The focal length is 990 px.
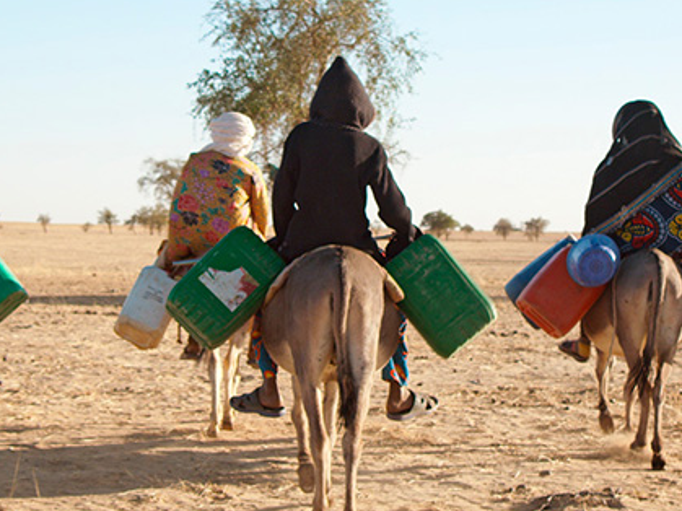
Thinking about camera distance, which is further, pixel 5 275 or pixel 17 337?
pixel 17 337

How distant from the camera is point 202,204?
8.39 metres

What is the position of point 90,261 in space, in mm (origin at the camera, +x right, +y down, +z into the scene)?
(-11042, 254, 44075)

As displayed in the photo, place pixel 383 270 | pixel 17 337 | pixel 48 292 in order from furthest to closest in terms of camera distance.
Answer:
pixel 48 292
pixel 17 337
pixel 383 270

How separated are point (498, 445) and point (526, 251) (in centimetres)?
7071

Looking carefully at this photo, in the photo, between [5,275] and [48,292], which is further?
[48,292]

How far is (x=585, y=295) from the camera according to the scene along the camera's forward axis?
312 inches

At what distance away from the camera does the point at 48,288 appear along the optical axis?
2633 cm

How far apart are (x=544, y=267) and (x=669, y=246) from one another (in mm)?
1073

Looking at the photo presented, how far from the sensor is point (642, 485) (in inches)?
272

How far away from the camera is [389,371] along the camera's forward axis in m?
6.76

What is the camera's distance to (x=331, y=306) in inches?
221

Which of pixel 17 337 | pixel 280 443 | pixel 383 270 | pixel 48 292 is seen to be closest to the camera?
pixel 383 270

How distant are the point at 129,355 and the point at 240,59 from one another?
12.3 m

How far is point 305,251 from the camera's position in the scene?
6372 millimetres

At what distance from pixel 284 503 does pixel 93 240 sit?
74856 millimetres

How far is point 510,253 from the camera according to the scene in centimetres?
7267

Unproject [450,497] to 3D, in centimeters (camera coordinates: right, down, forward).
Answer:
(74, 164, 668)

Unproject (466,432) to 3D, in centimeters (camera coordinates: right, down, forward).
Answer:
(113, 160, 891)

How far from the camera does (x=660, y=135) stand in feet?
27.4

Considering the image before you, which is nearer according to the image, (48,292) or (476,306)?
(476,306)

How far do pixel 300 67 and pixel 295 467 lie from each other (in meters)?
17.3

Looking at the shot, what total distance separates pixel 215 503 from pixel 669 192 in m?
4.44
